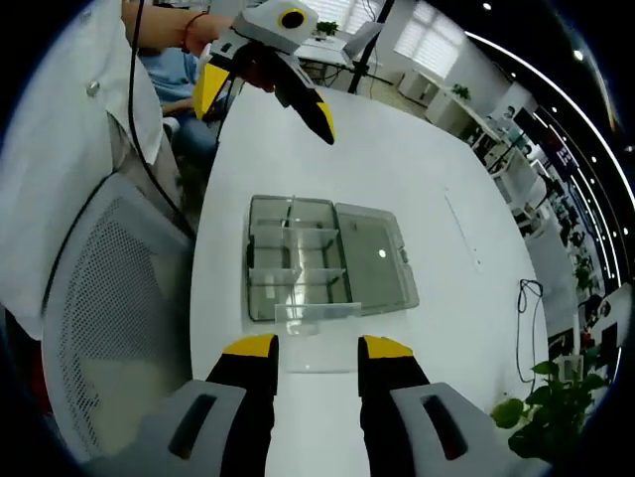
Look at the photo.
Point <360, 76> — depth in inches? 29.3 inches.
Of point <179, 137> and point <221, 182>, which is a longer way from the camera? Point <179, 137>.
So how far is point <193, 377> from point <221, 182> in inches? 11.8 inches.
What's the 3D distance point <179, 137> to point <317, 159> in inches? 28.3 inches.
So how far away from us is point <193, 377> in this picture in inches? 7.1 inches.
